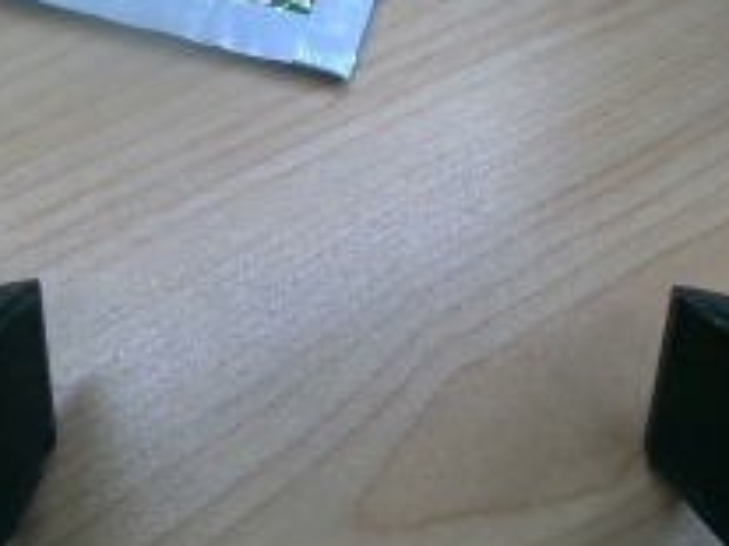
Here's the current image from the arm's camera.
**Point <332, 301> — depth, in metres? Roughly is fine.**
0.11 m.

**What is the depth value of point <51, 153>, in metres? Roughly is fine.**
0.12 m.

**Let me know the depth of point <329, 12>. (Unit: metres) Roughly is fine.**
0.14 m.

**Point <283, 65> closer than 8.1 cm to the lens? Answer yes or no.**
No.

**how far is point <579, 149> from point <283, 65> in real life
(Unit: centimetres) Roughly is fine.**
5 cm.

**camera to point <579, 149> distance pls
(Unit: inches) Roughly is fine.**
5 in.

